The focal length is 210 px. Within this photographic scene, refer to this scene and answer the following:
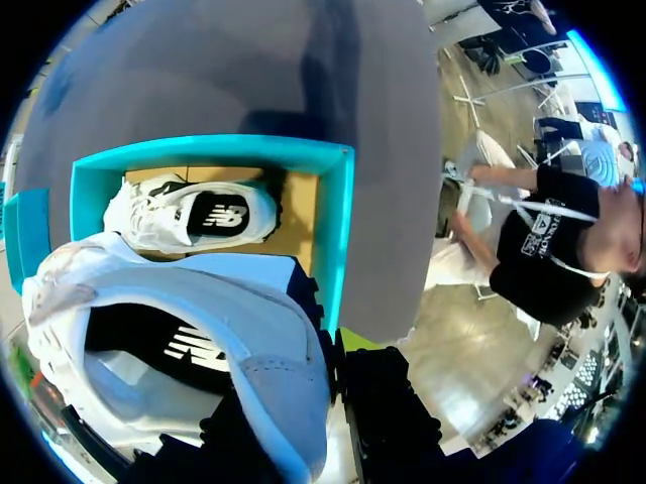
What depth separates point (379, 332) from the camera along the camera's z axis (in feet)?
1.354

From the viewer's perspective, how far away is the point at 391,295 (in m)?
0.397

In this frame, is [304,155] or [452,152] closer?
[304,155]

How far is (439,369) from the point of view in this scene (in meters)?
1.673

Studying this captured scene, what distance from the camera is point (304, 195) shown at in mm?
317

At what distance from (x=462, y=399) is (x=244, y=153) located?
3.745 meters

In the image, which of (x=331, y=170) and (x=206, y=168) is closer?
(x=331, y=170)

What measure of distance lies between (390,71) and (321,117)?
18.9 cm

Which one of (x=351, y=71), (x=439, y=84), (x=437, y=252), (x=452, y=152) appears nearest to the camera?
(x=351, y=71)

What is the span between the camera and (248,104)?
0.271m

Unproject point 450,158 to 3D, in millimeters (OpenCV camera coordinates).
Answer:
(891, -609, 1187)

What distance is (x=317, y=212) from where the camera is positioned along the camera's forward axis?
0.321 m

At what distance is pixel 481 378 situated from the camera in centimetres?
202.6

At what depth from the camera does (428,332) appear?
58.63 inches

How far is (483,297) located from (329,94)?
6.750 ft

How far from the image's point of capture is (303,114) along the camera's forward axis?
292 millimetres

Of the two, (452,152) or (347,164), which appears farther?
(452,152)

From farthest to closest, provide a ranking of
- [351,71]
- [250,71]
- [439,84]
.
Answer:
[439,84] > [351,71] > [250,71]

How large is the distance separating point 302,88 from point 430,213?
32.5 centimetres

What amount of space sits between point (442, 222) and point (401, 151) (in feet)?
3.732

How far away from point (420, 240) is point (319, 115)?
29.0 cm

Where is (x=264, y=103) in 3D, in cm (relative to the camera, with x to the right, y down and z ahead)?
(-9.0, -22.9, 27.5)

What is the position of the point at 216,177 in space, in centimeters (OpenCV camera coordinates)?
(-16.0, -10.5, 28.6)
